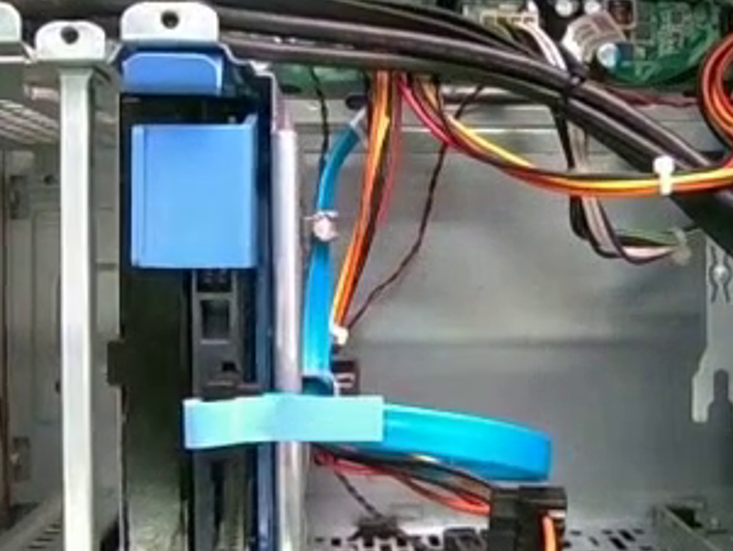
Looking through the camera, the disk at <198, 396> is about 18 cm away.
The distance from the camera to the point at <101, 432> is 18 cm.
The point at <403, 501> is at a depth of 33 cm.
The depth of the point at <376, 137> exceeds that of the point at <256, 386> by 7 cm.
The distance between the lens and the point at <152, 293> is 18 cm.
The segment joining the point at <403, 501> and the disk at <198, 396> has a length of 16 cm.
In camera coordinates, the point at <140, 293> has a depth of 18 cm.
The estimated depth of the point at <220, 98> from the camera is 18 cm.
